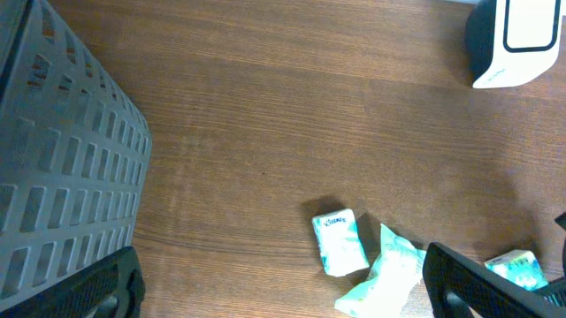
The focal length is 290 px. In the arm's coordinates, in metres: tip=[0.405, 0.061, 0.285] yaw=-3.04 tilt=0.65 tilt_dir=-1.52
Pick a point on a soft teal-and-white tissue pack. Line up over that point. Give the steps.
Soft teal-and-white tissue pack: at (342, 256)
Going straight down, the gripper lands at: (273, 226)
Offset right in the picture ≈ 0.085 m
Offset up in the picture ≈ -0.034 m
Picture right, in the arm's axes = (cos(yaw), sin(yaw)) = (cos(-3.04), sin(-3.04)) = (-0.995, -0.101)
Picture up, in the arm's axes = (-sin(yaw), cos(yaw)) = (0.101, -0.995)
Move = offset right × picture right + offset up × picture up = 0.085 × (-0.995, -0.101) + (-0.034) × (0.101, -0.995) = (-0.088, 0.025) m
New position = tip + move = (0.405, 0.061) + (-0.088, 0.025) = (0.317, 0.086) m
Distance to move = √((-0.088)² + 0.025²) = 0.091 m
Lined up already (within 0.02 m)? 0.091 ≥ 0.02, so no
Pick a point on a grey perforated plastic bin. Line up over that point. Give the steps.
Grey perforated plastic bin: at (75, 137)
Going straight down, the gripper lands at: (273, 226)
Offset right in the picture ≈ -0.152 m
Offset up in the picture ≈ 0.070 m
Picture right, in the arm's axes = (cos(yaw), sin(yaw)) = (cos(-3.04), sin(-3.04)) = (-0.995, -0.101)
Picture up, in the arm's axes = (-sin(yaw), cos(yaw)) = (0.101, -0.995)
Move = offset right × picture right + offset up × picture up = -0.152 × (-0.995, -0.101) + 0.070 × (0.101, -0.995) = (0.158, -0.054) m
New position = tip + move = (0.405, 0.061) + (0.158, -0.054) = (0.563, 0.007) m
Distance to move = √(0.158² + (-0.054)²) = 0.167 m
Lined up already (within 0.02 m)? 0.167 ≥ 0.02, so no
